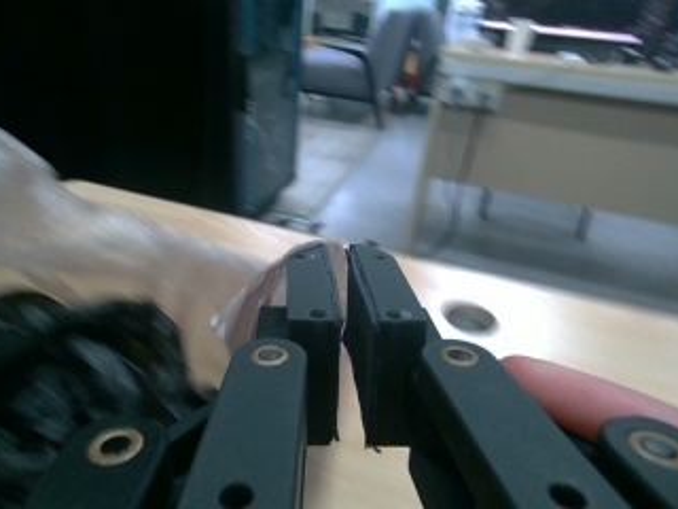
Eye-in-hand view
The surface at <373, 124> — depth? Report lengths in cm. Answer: about 333.0 centimeters
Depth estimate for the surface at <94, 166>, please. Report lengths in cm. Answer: about 146.8 centimeters
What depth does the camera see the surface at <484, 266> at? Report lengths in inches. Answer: about 70.3 inches
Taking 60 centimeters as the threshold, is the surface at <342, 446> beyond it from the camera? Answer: no
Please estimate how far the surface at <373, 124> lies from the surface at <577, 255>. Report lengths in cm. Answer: about 182.9 centimeters
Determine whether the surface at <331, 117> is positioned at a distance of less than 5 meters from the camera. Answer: yes
